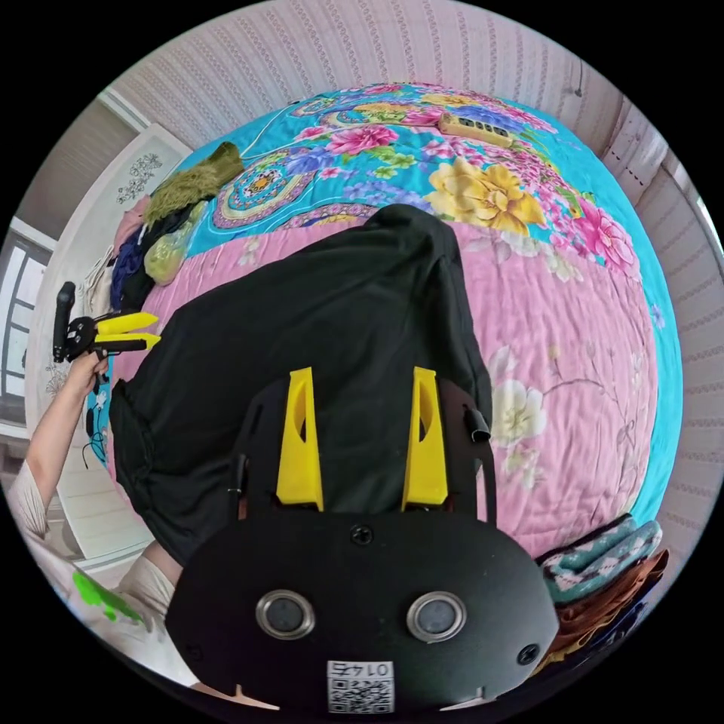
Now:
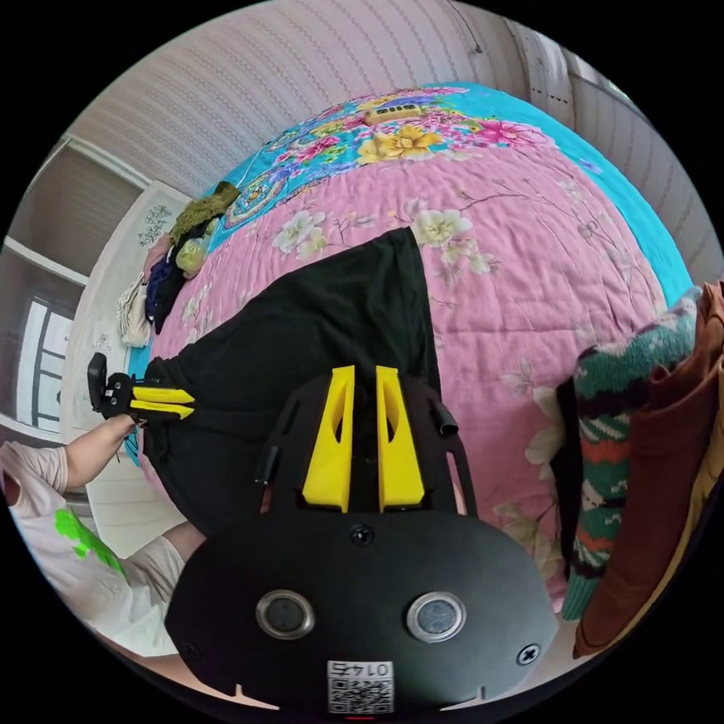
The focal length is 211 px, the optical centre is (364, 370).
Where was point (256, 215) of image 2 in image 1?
[258, 225]
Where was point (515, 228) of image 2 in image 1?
[576, 434]
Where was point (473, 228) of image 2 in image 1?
[544, 431]
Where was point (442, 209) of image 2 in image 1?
[527, 383]
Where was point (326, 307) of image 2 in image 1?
[368, 492]
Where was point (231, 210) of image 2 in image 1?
[225, 194]
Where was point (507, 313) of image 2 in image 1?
[523, 523]
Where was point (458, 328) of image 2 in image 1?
hidden
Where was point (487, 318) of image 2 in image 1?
[507, 527]
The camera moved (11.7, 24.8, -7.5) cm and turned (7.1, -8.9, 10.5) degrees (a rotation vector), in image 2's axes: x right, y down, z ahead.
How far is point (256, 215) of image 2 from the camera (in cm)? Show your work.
Match in image 1: (258, 225)
Lens distortion: too large to triangulate
Estimated depth ≈ 47.5 cm
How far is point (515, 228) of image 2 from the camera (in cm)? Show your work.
Match in image 1: (576, 434)
Lens distortion: too large to triangulate
Estimated depth ≈ 20.6 cm
